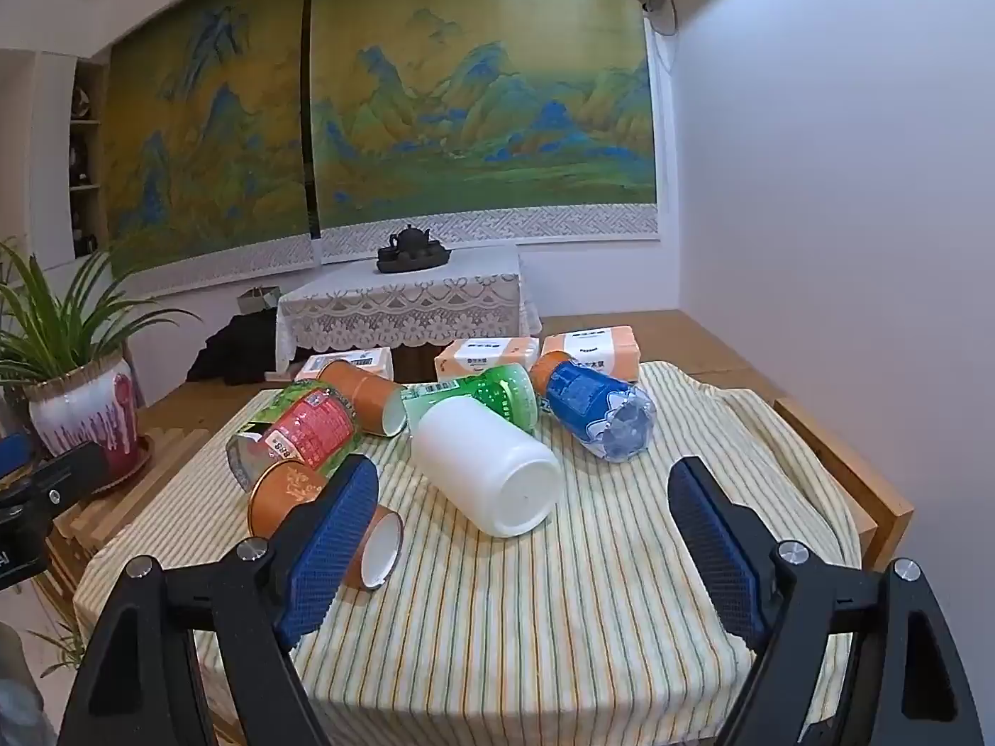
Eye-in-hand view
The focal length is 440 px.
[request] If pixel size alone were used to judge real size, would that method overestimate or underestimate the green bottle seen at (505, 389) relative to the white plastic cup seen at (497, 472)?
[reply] Underestimate.
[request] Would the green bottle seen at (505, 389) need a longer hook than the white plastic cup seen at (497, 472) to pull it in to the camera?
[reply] Yes.
